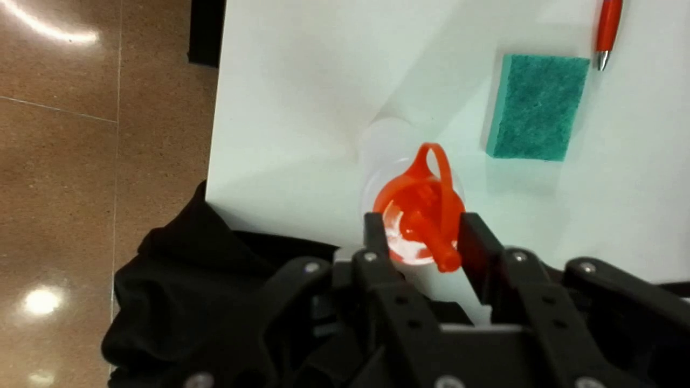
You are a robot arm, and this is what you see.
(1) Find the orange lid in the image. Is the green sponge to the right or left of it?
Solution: right
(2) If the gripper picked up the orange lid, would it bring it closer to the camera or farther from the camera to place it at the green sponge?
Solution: farther
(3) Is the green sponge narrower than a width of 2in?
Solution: nope
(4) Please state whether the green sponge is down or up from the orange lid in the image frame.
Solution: up
